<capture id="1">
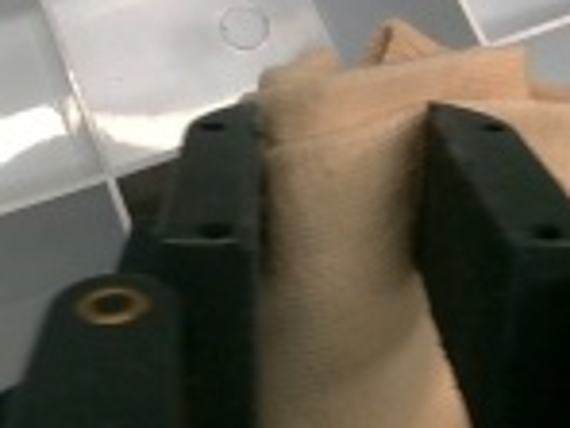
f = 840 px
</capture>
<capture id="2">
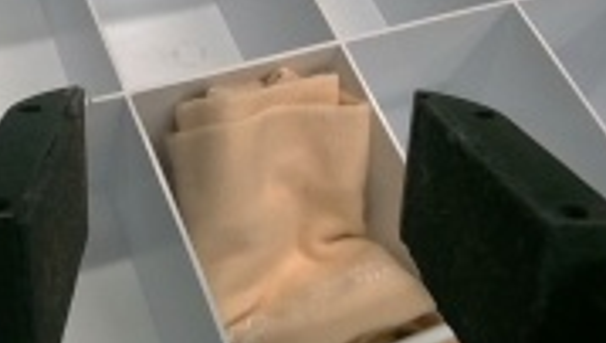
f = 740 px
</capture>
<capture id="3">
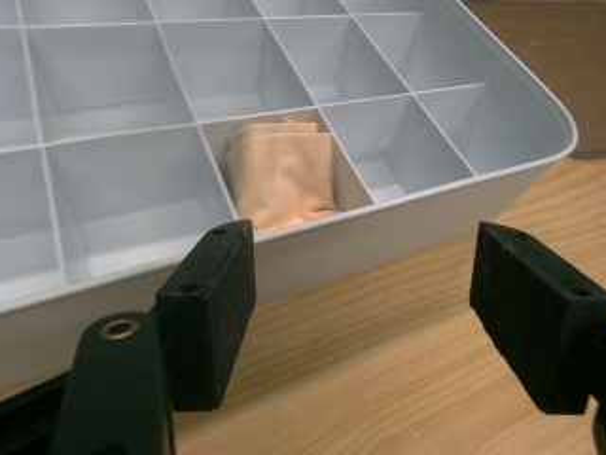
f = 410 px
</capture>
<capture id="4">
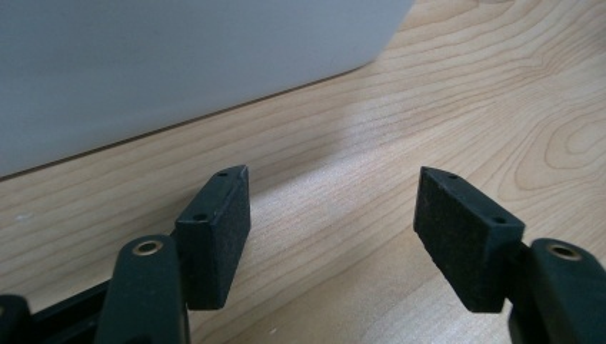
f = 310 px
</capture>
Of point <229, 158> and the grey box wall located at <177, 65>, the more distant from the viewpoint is point <229, 158>.
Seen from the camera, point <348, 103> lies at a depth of 15.2 cm.
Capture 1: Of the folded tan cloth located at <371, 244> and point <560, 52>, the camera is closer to the folded tan cloth located at <371, 244>.
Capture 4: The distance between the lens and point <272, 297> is 10.4 cm.
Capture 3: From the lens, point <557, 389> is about 6.9 cm away.
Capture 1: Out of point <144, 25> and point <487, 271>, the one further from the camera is point <144, 25>.
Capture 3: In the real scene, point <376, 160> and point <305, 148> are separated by 8.7 cm, point to point.
